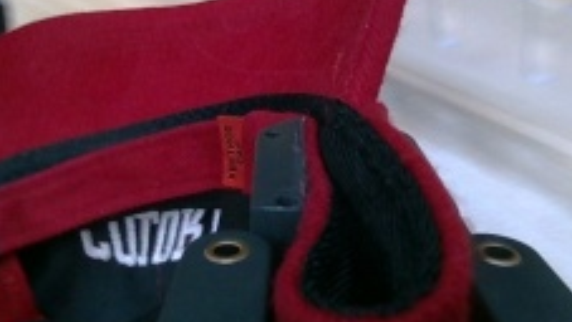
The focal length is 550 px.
**Which lies at the greater depth: the strap located at 44,212 or the spot at 555,26?
A) the strap located at 44,212 B) the spot at 555,26**
B

**Checking: how far is the spot at 469,41 from my camera right now?
A) 40.0 centimetres B) 22.4 centimetres C) 71.7 centimetres D) 12.5 centimetres**
B

**camera to the spot at 505,94 distance pls
A) 16.4 centimetres B) 23.5 centimetres C) 11.5 centimetres D) 8.0 centimetres**
B

**Estimate the camera's range to the spot at 190,189.
A) 8.0 centimetres B) 16.6 centimetres**
B

**So is the spot at 66,192 further from the camera than 10 centimetres, would you say?
A) No B) Yes**
B

**What's the range from the camera to the spot at 34,308?
A) 15.3 centimetres B) 10.4 centimetres C) 22.6 centimetres D) 33.3 centimetres**
A

**Depth reading at the spot at 104,159?
A) 16.0 centimetres B) 11.1 centimetres**
A

